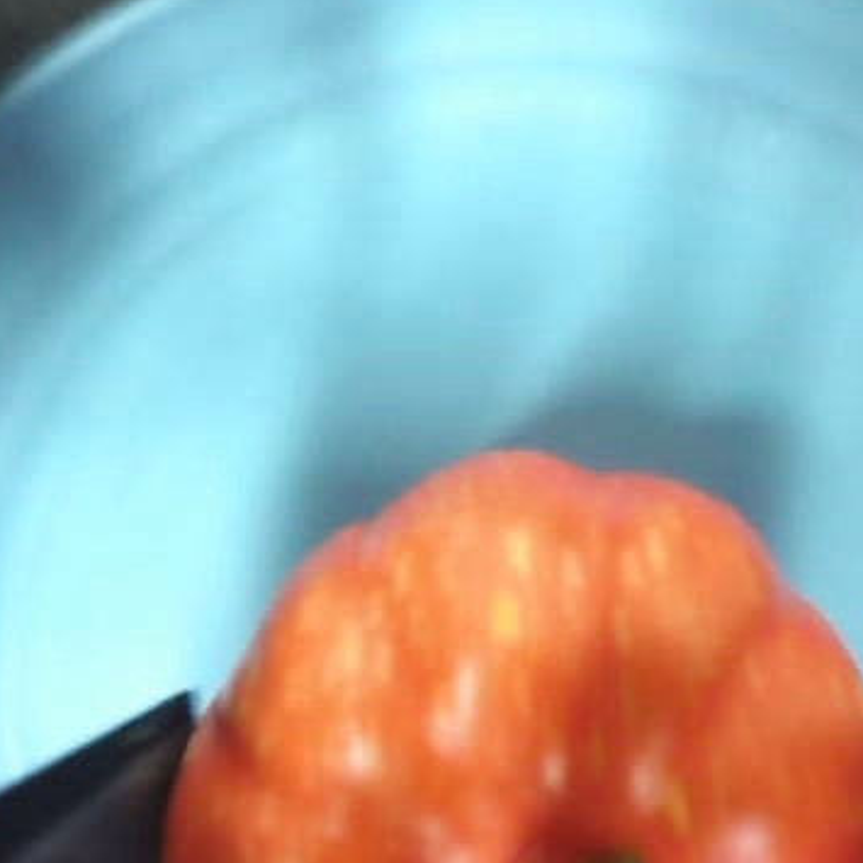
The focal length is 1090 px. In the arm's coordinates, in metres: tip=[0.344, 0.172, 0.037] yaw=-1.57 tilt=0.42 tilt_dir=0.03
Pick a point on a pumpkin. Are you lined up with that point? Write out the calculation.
Pumpkin: pixel (543, 769)
Where the gripper would land: (536, 721)
Gap right in the picture ≈ 0.001 m
Gap up in the picture ≈ 0.000 m
Picture right, in the arm's axes = (cos(yaw), sin(yaw)) = (cos(-1.57), sin(-1.57)) = (0.001, -1.000)
Picture up, in the arm's axes = (-sin(yaw), cos(yaw)) = (1.000, 0.001)
Move = gap right × picture right + gap up × picture up = 0.001 × (0.001, -1.000) + 0.000 × (1.000, 0.001) = (0.000, -0.001) m
New position = tip + move = (0.344, 0.172) + (0.000, -0.001) = (0.344, 0.171) m
Length of the move = √(0.000² + (-0.001)²) = 0.001 m
Lined up (within 0.02 m)? 0.001 < 0.02, so yes
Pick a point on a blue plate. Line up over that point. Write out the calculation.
Blue plate: pixel (472, 249)
Where the gripper would land: (536, 721)
Gap right in the picture ≈ -0.010 m
Gap up in the picture ≈ 0.064 m
Picture right, in the arm's axes = (cos(yaw), sin(yaw)) = (cos(-1.57), sin(-1.57)) = (0.001, -1.000)
Picture up, in the arm's axes = (-sin(yaw), cos(yaw)) = (1.000, 0.001)
Move = gap right × picture right + gap up × picture up = -0.010 × (0.001, -1.000) + 0.064 × (1.000, 0.001) = (0.064, 0.010) m
New position = tip + move = (0.344, 0.172) + (0.064, 0.010) = (0.408, 0.182) m
Length of the move = √(0.064² + 0.010²) = 0.065 m
Lined up before the move (within 0.02 m)? 0.065 ≥ 0.02, so no
